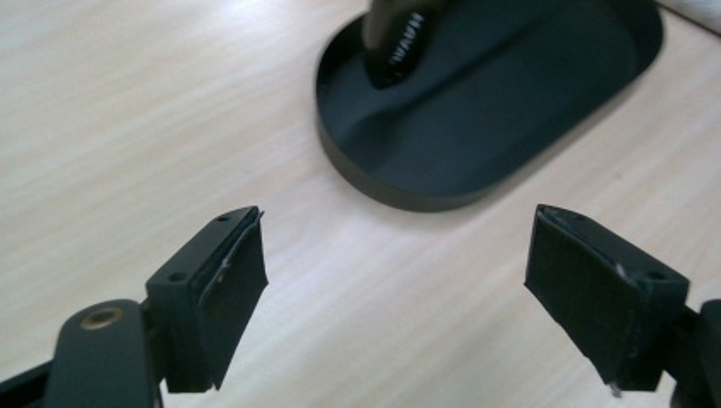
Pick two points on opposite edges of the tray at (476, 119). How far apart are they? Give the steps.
Real span ≈ 21.6 cm
Edges: (317, 105), (599, 105)
Span in pixels = 599 - 317 = 282 px
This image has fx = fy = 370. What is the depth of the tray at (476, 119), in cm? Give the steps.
Distance = focal length · real span / span in pixels = 370 · 21.6 / 282 = 28.3 cm
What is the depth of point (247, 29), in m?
0.283
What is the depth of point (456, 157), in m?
0.258
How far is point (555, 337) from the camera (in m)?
0.217
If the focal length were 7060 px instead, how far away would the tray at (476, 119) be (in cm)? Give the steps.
Distance = focal length · real span / span in pixels = 7060 · 21.6 / 282 = 540.8 cm
